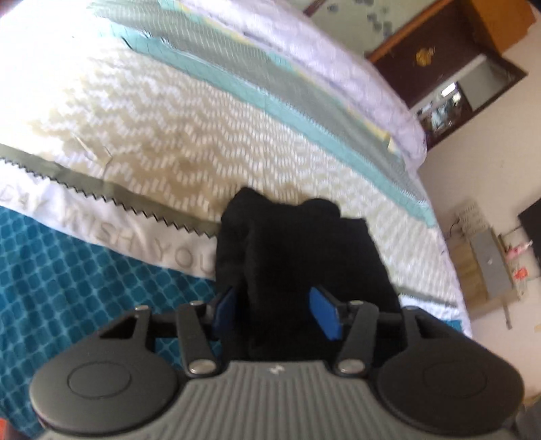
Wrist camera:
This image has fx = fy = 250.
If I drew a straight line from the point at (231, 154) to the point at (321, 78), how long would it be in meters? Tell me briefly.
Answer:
Best guess: 0.773 m.
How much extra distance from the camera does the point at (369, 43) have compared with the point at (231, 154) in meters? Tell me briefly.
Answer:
1.244 m more distance.
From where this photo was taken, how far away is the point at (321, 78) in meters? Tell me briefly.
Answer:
About 0.836 m from the camera.
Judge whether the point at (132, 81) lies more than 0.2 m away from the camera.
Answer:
yes
